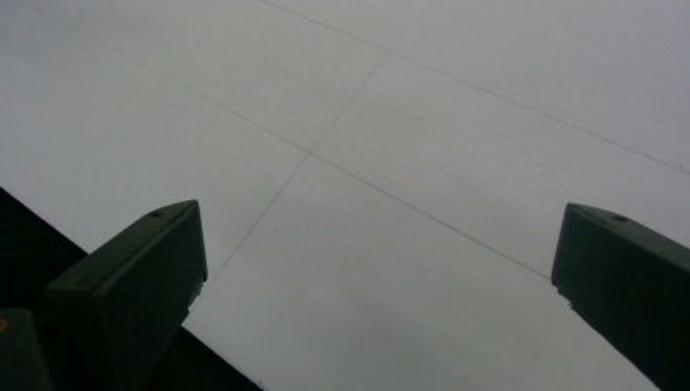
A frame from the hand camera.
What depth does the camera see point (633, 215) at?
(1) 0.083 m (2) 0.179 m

2

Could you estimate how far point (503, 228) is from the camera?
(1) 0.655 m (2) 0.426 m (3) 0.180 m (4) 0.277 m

3

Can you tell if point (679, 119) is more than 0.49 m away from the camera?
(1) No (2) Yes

1

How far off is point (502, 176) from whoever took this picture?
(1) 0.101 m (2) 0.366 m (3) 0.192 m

3

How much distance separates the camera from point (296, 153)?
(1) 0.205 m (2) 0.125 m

1

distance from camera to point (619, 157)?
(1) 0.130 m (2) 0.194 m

2

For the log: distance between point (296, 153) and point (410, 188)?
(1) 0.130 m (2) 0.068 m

2

